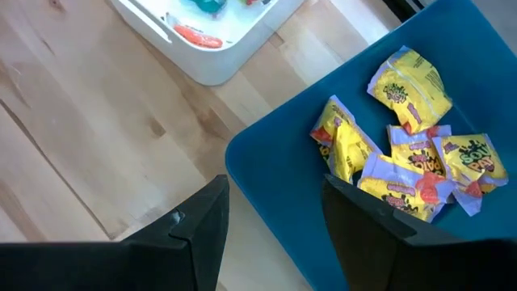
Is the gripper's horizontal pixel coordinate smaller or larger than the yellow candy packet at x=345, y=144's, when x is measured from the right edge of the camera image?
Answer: larger
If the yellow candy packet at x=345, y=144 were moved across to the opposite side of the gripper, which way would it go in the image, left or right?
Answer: left
